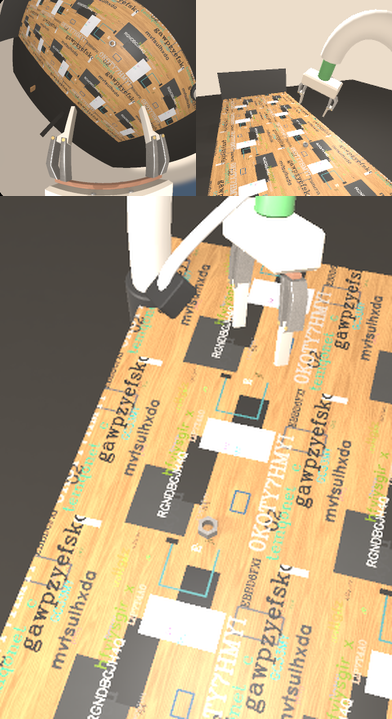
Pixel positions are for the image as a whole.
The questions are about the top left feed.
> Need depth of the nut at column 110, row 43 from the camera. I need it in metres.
About 0.293 m from the camera.
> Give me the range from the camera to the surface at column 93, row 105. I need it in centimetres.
Around 52.7 cm.
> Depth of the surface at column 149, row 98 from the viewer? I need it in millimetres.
It's about 354 mm away.
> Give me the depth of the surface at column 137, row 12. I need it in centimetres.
Estimated at 18.4 cm.
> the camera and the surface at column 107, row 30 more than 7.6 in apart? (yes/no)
Yes
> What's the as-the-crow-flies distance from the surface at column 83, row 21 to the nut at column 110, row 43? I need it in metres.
About 0.176 m, straight-line.
